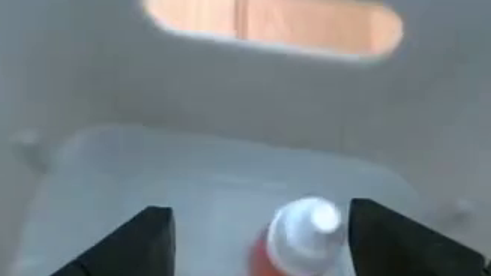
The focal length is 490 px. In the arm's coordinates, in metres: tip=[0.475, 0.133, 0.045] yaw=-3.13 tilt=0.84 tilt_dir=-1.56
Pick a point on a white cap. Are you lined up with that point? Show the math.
White cap: pixel (293, 249)
Going straight down, the gripper lands at: (262, 225)
Offset right in the picture ≈ 0.006 m
Offset up in the picture ≈ -0.007 m
Picture right, in the arm's axes = (cos(yaw), sin(yaw)) = (cos(-3.13), sin(-3.13)) = (-1.000, -0.012)
Picture up, in the arm's axes = (-sin(yaw), cos(yaw)) = (0.012, -1.000)
Move = offset right × picture right + offset up × picture up = 0.006 × (-1.000, -0.012) + (-0.007) × (0.012, -1.000) = (-0.006, 0.007) m
Goal = tip + move = (0.475, 0.133) + (-0.006, 0.007) = (0.469, 0.140) m
Length of the move = √((-0.006)² + 0.007²) = 0.009 m
Lined up (within 0.02 m)? 0.009 < 0.02, so yes
